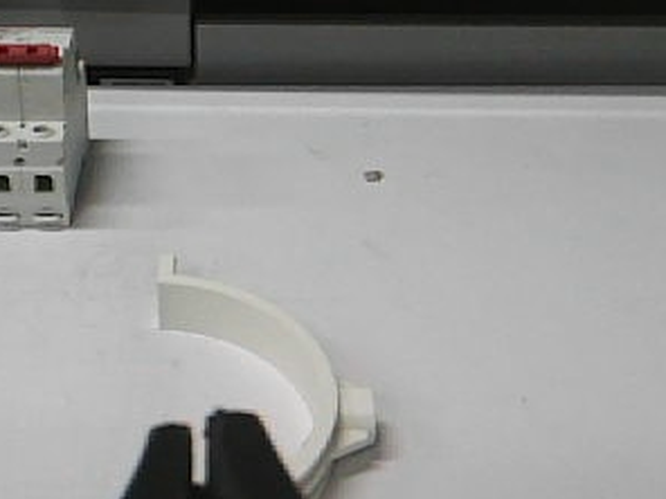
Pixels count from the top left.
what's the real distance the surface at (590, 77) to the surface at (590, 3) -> about 3.8 cm
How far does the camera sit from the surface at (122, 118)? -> about 53.4 cm
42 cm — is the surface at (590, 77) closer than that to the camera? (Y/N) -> N
